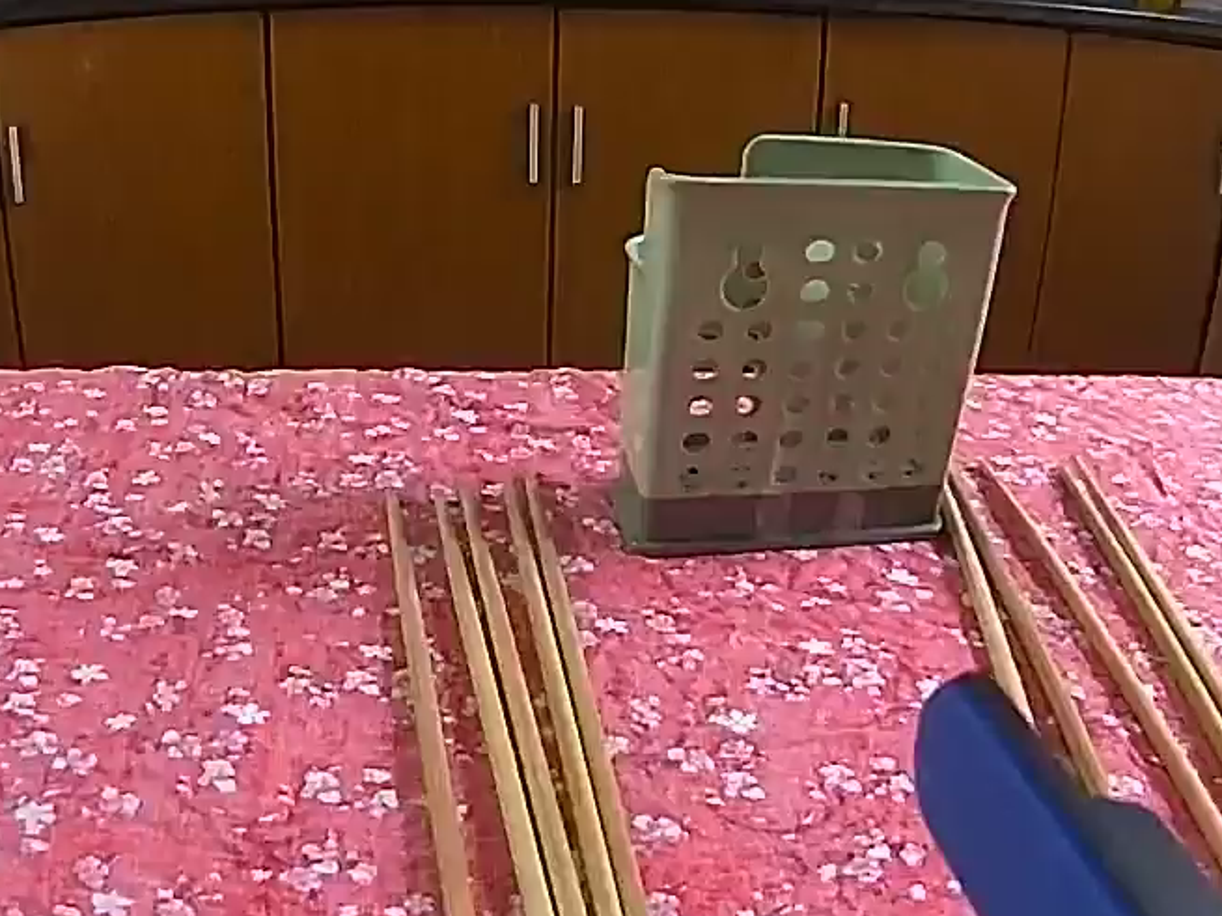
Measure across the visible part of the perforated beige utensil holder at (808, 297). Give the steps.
Physical size ~ 15.8 cm
Opposite edges: (802, 545), (826, 137)
Size in pixels = sqrt((826 - 802)**2 + (545 - 137)**2) = 409 px
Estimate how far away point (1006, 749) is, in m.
0.093
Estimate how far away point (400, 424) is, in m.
0.524
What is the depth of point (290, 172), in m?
1.528
